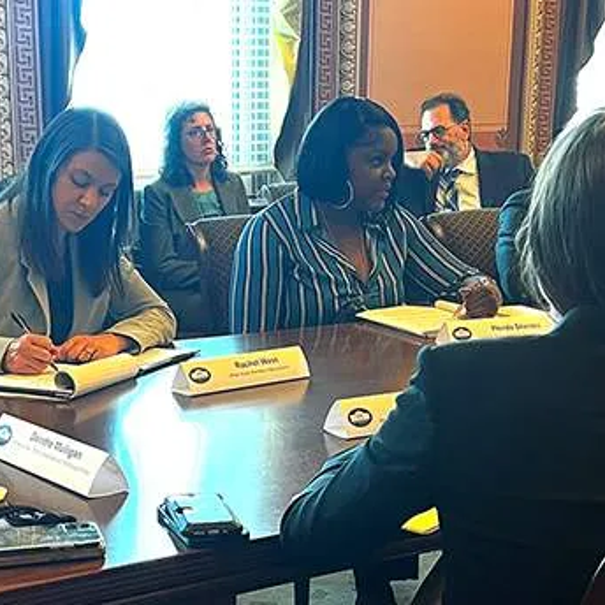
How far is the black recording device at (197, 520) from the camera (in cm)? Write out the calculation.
Opposite edges: (159, 523), (237, 516)
Actual span ≈ 9.0 cm
Span in the image = √((237 - 159)² + (523 - 516)²) = 78 px
Focal length ≈ 1170 px
Distance from the camera = focal length × actual span / span in the image = 1170 × 9.0 / 78 = 135.0 cm
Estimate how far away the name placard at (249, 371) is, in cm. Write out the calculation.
Opposite edges: (172, 384), (308, 362)
Actual span ≈ 23.4 cm
Span in the image = √((308 - 172)² + (384 - 362)²) = 138 px
Distance from the camera = focal length × actual span / span in the image = 1170 × 23.4 / 138 = 198.4 cm
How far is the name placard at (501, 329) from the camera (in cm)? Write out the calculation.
Opposite edges: (438, 333), (553, 322)
Actual span ≈ 23.0 cm
Span in the image = √((553 - 438)² + (333 - 322)²) = 116 px
Distance from the camera = focal length × actual span / span in the image = 1170 × 23.0 / 116 = 232.0 cm
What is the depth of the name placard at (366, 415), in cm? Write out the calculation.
Opposite edges: (323, 429), (400, 392)
Actual span ≈ 12.9 cm
Span in the image = √((400 - 323)² + (429 - 392)²) = 85 px
Distance from the camera = focal length × actual span / span in the image = 1170 × 12.9 / 85 = 177.6 cm
